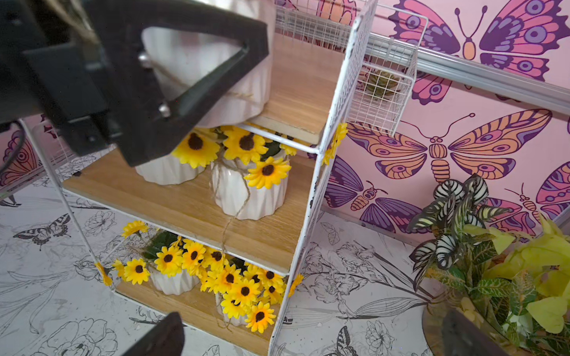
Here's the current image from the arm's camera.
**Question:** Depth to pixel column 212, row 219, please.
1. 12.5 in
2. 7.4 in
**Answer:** 1.

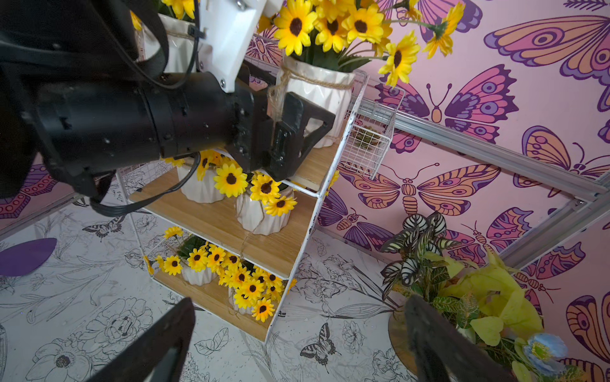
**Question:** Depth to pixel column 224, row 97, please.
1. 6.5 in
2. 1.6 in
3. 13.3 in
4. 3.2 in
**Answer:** 1.

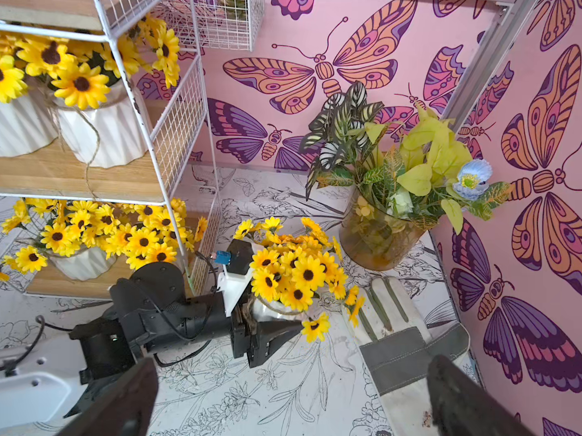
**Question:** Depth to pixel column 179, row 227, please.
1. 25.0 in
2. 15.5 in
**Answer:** 2.

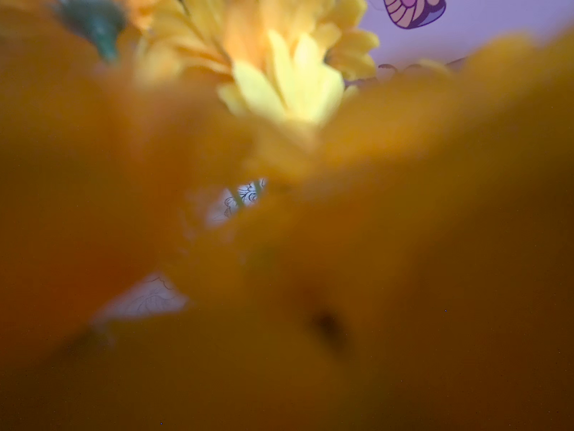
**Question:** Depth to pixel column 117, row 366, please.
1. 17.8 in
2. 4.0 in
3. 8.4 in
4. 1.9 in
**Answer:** 4.

